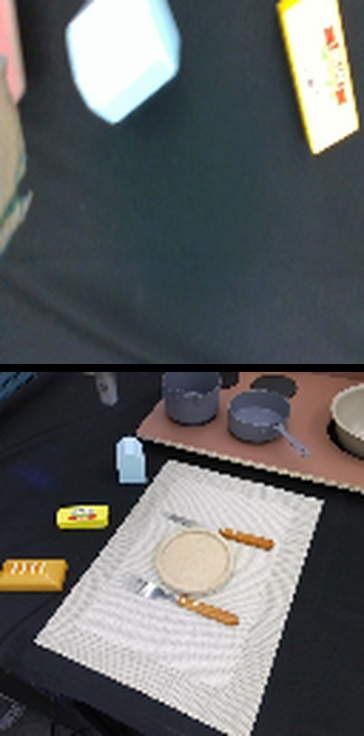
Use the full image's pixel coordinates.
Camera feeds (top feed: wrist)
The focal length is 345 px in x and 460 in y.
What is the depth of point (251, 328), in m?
0.378
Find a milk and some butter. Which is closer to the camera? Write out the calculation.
Milk: at (126, 55), depth ~ 21.6 cm
Butter: at (325, 69), depth ~ 26.3 cm
Depths: 21.6 < 26.3
Closer: milk
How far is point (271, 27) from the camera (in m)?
0.270
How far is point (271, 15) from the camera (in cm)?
26.7
